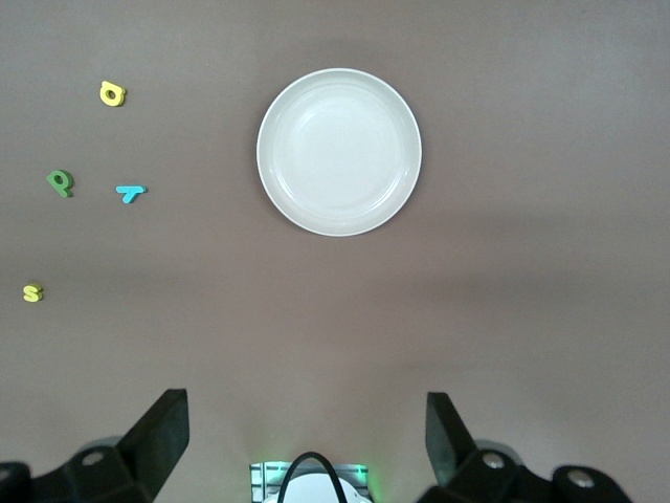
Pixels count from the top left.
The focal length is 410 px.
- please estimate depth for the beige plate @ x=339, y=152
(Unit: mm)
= 505
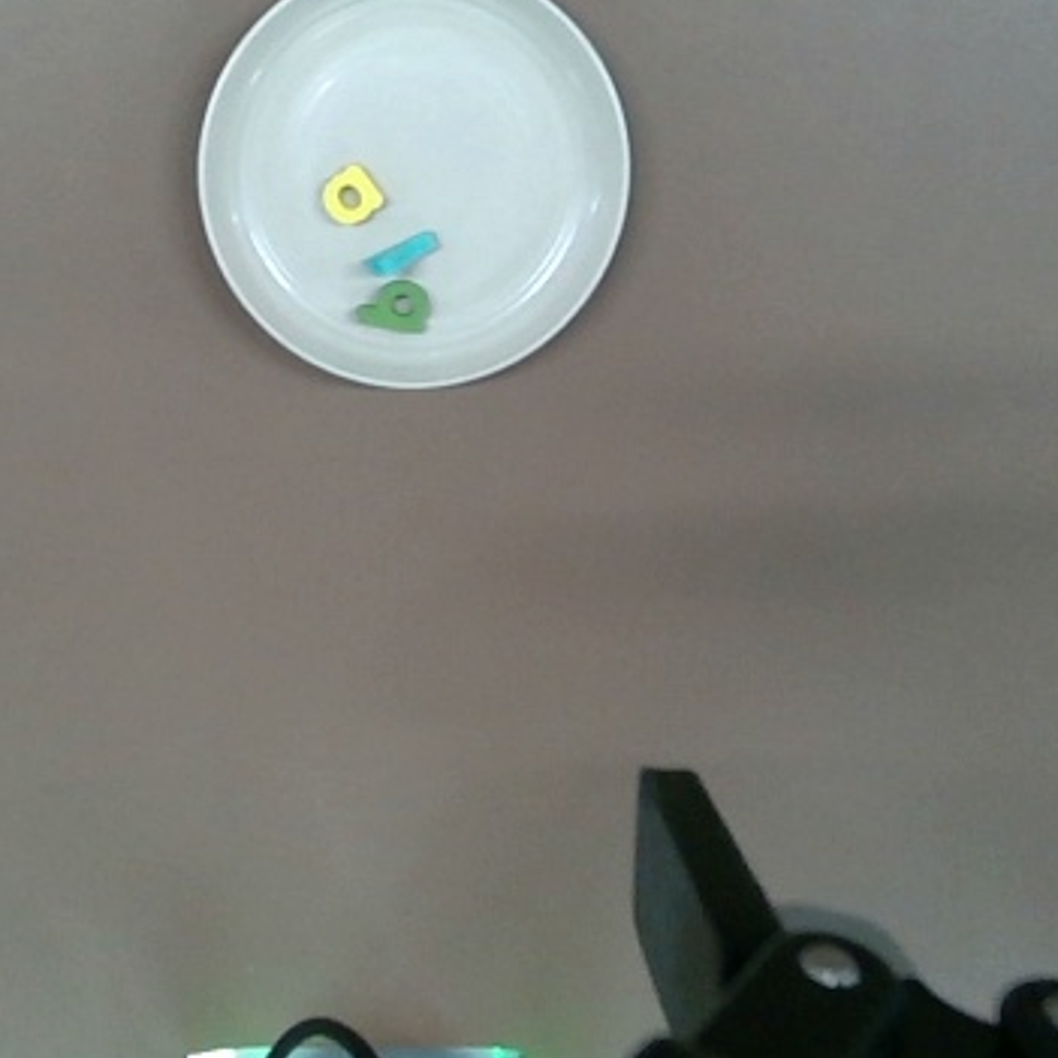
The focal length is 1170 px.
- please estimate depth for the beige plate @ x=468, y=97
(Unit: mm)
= 548
